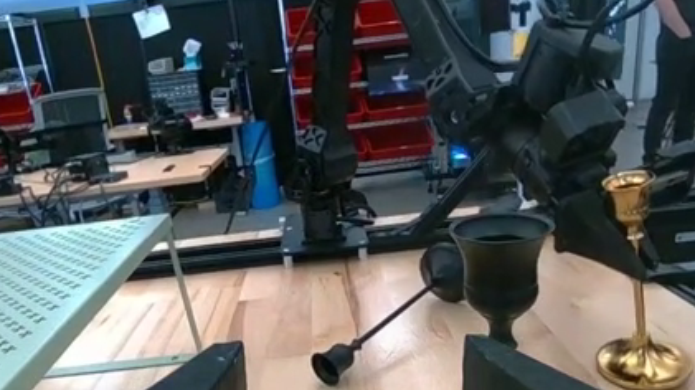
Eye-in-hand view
My fingers vs the gold candle stick holder at (644, 366): how far apart, left to right? A rough figure will do.
Answer:
For the gold candle stick holder at (644, 366): 25 cm right.
Looking down the gripper's axis, how far ahead of the tips is the gold candle stick holder at (644, 366)? A rough figure will do.
Answer:
About 26 cm.
wrist camera: gripper needs up or down to point at the gold candle stick holder at (644, 366)?
Answer:
It has to go down to point at the gold candle stick holder at (644, 366).
